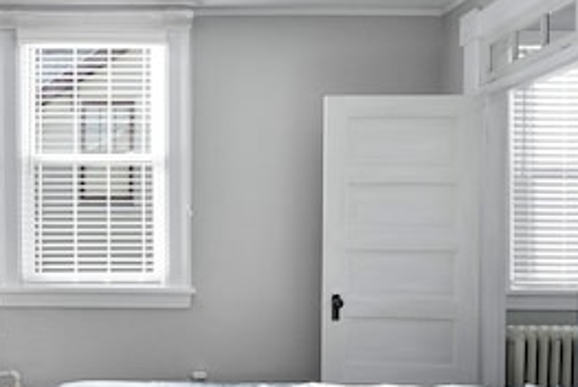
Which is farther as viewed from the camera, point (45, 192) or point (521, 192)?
point (521, 192)

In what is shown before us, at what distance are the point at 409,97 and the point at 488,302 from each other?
1.22 meters

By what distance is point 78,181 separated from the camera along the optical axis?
3920 mm

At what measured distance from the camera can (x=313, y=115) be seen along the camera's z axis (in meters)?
4.28

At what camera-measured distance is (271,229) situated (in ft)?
13.6

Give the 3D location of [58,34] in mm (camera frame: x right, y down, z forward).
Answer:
(-1397, -972, 3875)

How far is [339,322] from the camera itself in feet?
12.6

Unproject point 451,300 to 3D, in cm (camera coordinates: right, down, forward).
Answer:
(86, 61, 393)

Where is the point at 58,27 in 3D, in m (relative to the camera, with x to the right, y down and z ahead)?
(-1.40, -1.01, 3.88)

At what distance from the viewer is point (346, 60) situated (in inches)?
172

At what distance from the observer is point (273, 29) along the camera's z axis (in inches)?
168

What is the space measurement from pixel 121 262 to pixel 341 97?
1606 mm

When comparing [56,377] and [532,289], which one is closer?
[56,377]

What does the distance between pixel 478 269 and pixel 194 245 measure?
5.24ft

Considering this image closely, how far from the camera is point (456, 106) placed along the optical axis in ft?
13.3

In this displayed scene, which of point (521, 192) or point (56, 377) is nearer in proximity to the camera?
point (56, 377)

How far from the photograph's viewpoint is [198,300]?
402 cm

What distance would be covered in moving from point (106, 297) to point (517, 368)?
2.45 m

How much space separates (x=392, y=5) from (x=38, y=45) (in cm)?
216

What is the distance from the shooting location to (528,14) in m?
3.75

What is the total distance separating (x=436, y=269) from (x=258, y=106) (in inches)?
55.7
